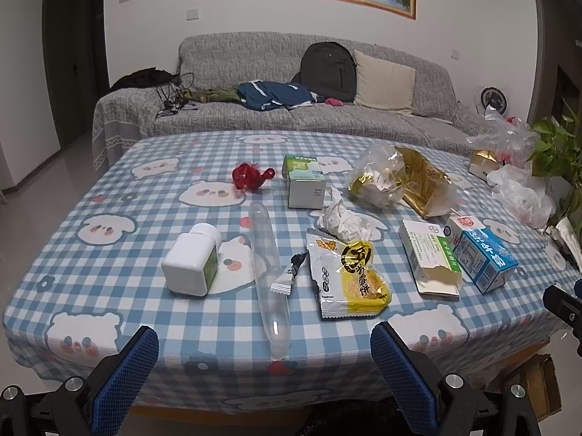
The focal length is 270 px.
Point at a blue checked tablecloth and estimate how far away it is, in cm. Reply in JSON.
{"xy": [103, 275], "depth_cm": 26.3}
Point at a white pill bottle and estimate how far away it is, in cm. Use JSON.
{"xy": [191, 264], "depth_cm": 22.2}
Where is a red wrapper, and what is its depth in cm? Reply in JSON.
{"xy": [251, 176], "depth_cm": 37.9}
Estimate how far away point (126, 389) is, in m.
0.08
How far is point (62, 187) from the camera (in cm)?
168.4
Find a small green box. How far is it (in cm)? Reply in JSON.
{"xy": [303, 180], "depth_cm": 32.9}
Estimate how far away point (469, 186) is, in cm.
48.0
